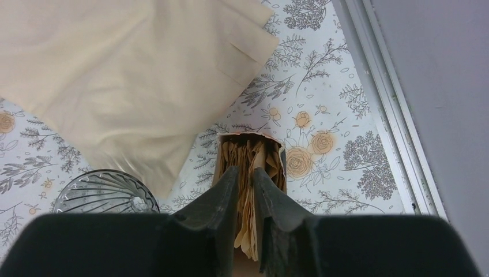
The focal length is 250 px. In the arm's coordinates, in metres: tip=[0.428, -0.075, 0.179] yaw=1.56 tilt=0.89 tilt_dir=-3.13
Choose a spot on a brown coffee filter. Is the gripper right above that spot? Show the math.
Brown coffee filter: pixel (241, 155)
Spot straight below the gripper: (250, 157)
Gap right in the image ≈ -0.004 m
Gap up in the image ≈ 0.008 m
Image right, in the arm's axes = (cos(yaw), sin(yaw)) = (cos(1.56), sin(1.56)) = (0.011, 1.000)
Image up, in the arm's axes = (-sin(yaw), cos(yaw)) = (-1.000, 0.011)
Move = gap right * image right + gap up * image up = -0.004 * (0.011, 1.000) + 0.008 * (-1.000, 0.011) = (-0.008, -0.004) m
New position = tip + move = (0.428, -0.075) + (-0.008, -0.004) = (0.420, -0.079) m
Length of the move = sqrt((-0.008)^2 + (-0.004)^2) = 0.009 m
Lined up (within 0.02 m)? 0.009 < 0.02, so yes
